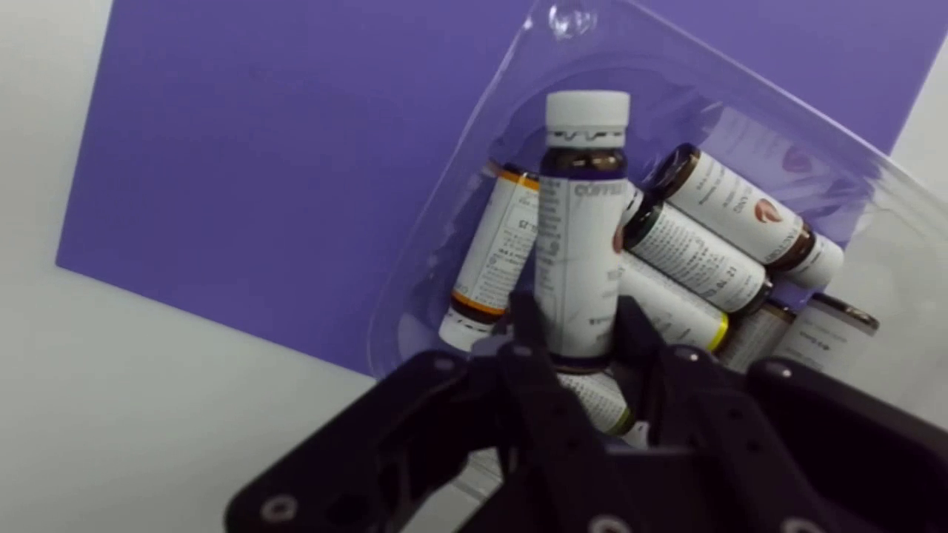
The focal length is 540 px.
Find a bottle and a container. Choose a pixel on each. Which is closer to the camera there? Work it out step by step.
Bottle: at (583, 180), depth ≈ 14.3 cm
Container: at (590, 45), depth ≈ 22.5 cm
Depths: 14.3 < 22.5
Closer: bottle
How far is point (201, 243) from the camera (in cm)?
24.5
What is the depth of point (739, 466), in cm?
8.3
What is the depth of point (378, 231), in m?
0.242
